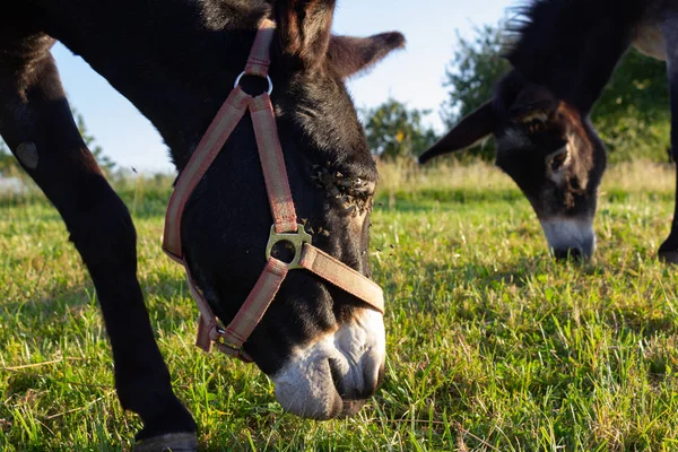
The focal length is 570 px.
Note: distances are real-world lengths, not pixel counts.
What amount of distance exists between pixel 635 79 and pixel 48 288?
2220 centimetres

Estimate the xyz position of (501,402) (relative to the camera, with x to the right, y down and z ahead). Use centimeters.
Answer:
(49, 53, 171)

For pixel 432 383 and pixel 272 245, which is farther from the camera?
pixel 432 383

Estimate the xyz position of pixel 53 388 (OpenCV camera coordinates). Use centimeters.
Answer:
(-101, 58, 202)

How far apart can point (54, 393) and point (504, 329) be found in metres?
1.74

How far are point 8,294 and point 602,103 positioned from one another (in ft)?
78.7

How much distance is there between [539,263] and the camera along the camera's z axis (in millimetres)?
3641

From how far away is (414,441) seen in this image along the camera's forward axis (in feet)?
4.81

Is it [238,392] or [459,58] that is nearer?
[238,392]

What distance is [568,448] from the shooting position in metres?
1.53

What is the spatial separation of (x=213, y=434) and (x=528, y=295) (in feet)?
5.86

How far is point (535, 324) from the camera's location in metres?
2.40

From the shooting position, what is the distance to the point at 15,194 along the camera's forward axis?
1216cm

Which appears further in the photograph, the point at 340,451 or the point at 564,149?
the point at 564,149

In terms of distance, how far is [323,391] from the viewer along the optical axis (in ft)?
5.18

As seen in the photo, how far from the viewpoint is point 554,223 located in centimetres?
429

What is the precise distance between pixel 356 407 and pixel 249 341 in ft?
1.20

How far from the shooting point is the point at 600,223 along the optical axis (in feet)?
17.4

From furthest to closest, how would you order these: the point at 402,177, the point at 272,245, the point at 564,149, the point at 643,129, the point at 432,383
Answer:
the point at 643,129 > the point at 402,177 > the point at 564,149 > the point at 432,383 > the point at 272,245

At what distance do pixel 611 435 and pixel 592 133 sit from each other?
3.74 metres

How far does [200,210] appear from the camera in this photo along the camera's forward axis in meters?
1.63

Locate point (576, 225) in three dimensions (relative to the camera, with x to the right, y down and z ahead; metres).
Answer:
(1.76, 0.00, 4.21)

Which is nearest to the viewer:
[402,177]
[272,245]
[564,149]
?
[272,245]
